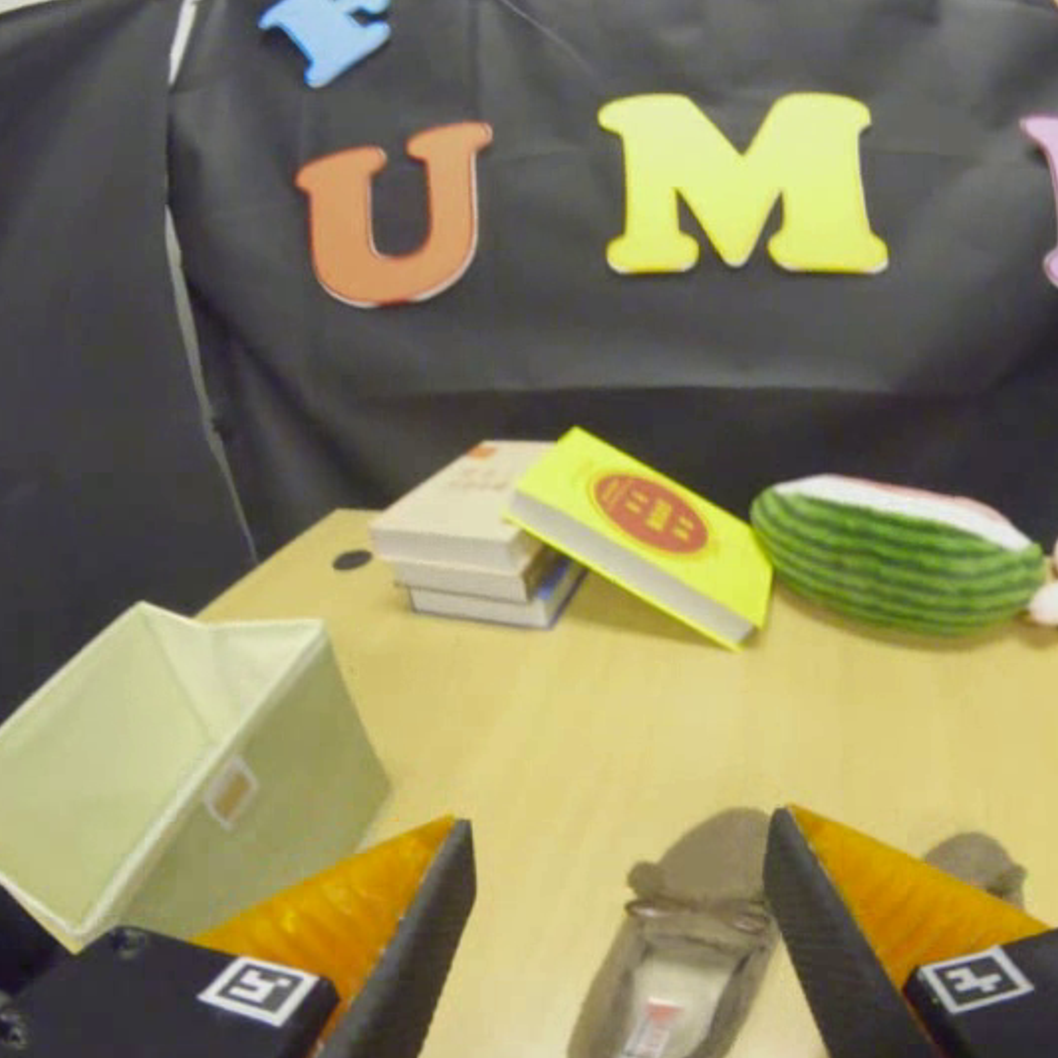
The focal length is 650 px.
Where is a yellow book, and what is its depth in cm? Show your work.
Position in the image: (620, 519)
Opposite edges: (531, 467), (768, 604)
Size in pixels = √((768 - 531)² + (604 - 467)²) = 274 px
Actual size ≈ 27.9 cm
Distance = focal length × actual size / size in pixels = 650 × 27.9 / 274 = 66.2 cm
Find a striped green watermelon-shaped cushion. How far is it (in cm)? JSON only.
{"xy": [912, 558], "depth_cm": 54.4}
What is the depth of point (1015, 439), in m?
0.755
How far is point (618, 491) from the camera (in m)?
0.667
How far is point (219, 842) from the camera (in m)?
0.270
